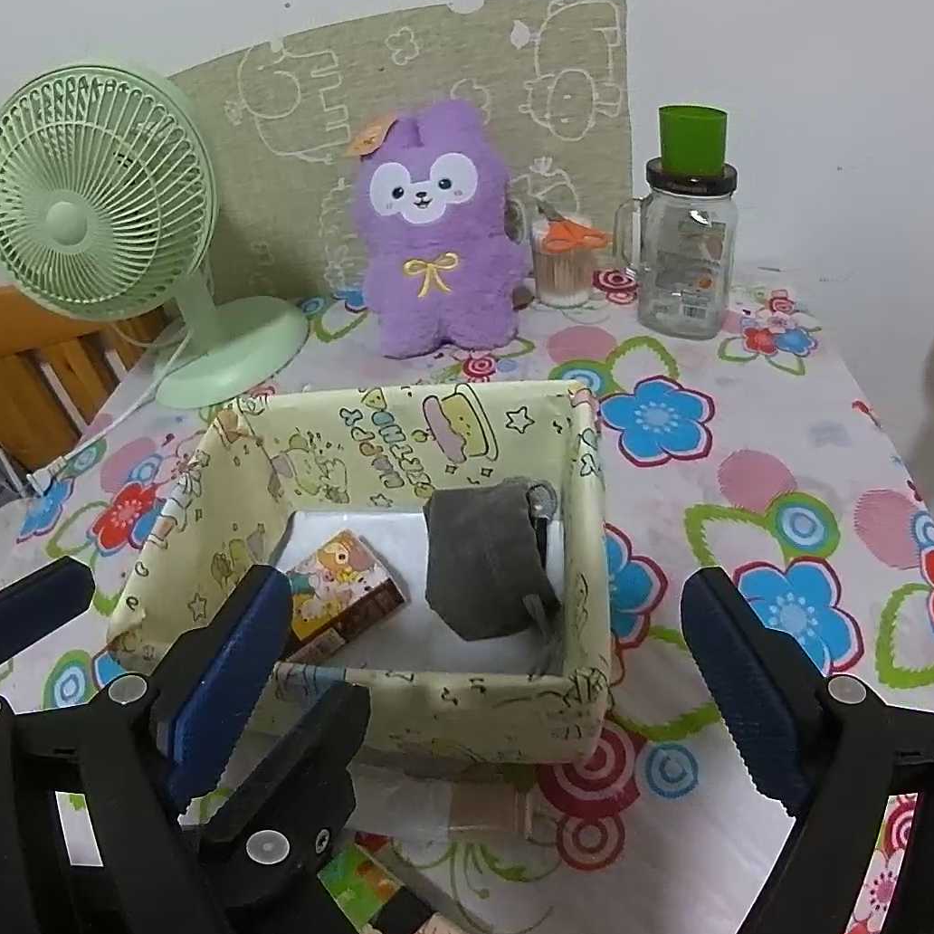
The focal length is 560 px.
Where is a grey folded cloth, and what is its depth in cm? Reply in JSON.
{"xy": [485, 560], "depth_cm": 24.7}
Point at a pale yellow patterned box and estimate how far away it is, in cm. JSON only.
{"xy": [453, 710], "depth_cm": 15.9}
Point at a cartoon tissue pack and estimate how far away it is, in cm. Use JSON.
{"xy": [345, 601], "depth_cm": 25.7}
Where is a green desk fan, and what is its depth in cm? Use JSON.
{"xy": [109, 230], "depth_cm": 30.9}
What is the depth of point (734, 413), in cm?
37.0
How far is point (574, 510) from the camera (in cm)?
21.6
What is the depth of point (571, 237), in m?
0.430
